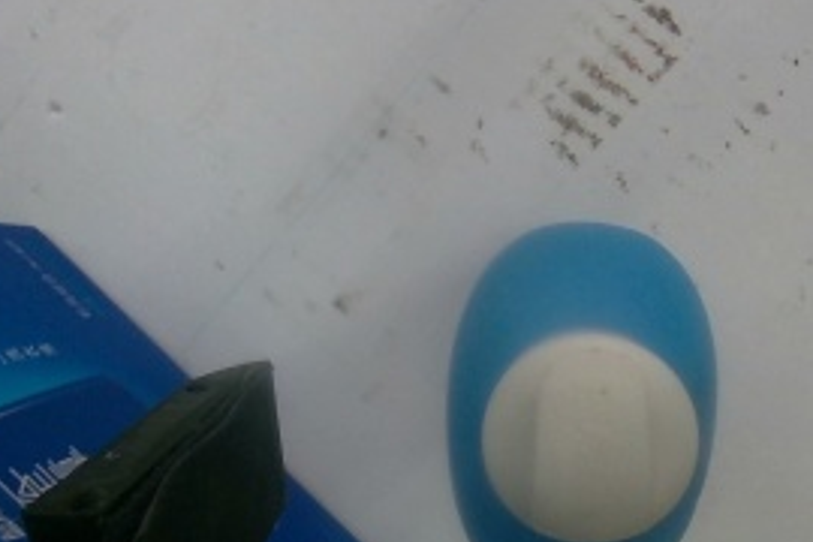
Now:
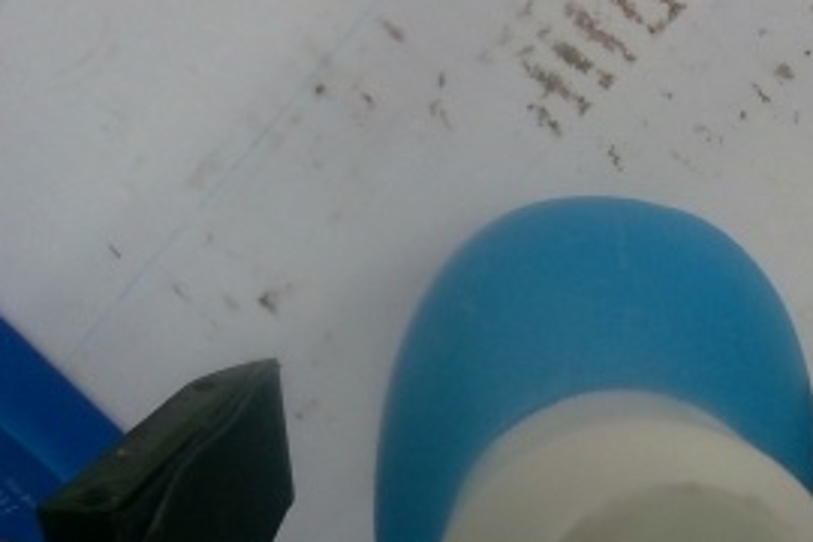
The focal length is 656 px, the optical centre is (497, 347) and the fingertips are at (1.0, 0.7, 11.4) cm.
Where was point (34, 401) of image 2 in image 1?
[161, 384]
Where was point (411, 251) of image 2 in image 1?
[456, 262]
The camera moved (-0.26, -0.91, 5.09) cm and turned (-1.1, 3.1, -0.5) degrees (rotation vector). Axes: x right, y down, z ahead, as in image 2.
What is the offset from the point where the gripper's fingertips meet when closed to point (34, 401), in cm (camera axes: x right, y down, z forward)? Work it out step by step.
Match in image 1: (161, 384)
Lens distortion: small
Without the rotation = (161, 384) rotated by (1.1, -3.1, 0.5) degrees = (115, 369)
Shift in x = 115 - 34 = 81 px
Pixels from centre = 115 - 497 = -382 px
Depth = (focal length · move right - pixels from centre · move ahead) / shift = (656 · (-0.26) - (-382) · 5.09) / 81 = (-170.56 - (-1944.38)) / 81 = 1773.82 / 81 = 21.9 cm
Right of the camera ≈ -15.6 cm
Down from the camera ≈ 1.9 cm
Offset = (right, down, depth) - fingertips = (-15.6, 1.9, 21.9) - (1.0, 0.7, 11.4) = (-16.6, 1.2, 10.5) cm
Between the fingers? no
